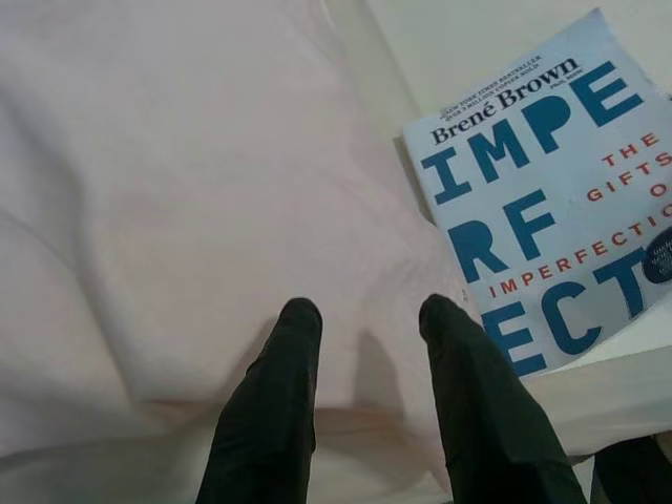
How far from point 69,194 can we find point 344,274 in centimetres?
8.5

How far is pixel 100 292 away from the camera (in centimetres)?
11.6

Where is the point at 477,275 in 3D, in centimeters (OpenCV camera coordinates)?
(7.9, 1.4, 24.7)

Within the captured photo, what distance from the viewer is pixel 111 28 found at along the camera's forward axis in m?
0.149

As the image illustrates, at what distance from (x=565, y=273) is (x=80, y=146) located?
234 millimetres

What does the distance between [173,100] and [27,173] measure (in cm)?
4.9

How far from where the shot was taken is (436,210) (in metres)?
0.268

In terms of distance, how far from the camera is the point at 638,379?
220 millimetres

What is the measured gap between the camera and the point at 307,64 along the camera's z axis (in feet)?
0.580

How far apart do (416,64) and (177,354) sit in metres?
0.297

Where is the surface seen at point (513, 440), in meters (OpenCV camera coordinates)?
(0.026, 0.028, 0.062)

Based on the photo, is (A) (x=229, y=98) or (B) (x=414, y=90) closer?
(A) (x=229, y=98)

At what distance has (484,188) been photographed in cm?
26.6

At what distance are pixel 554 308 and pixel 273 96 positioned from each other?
0.598 feet

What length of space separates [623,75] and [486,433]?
0.270 metres

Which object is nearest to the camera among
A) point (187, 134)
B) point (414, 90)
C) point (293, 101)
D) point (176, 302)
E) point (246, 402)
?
point (246, 402)

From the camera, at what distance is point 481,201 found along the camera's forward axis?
0.263 meters

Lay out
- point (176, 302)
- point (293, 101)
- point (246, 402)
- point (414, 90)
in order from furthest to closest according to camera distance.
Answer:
point (414, 90) → point (293, 101) → point (176, 302) → point (246, 402)

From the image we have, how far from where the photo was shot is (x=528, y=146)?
26.5 cm

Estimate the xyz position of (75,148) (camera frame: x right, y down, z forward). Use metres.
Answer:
(-0.079, -0.031, 0.126)

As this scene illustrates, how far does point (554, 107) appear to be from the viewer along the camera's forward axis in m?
0.264

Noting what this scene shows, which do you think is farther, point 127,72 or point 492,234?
point 492,234
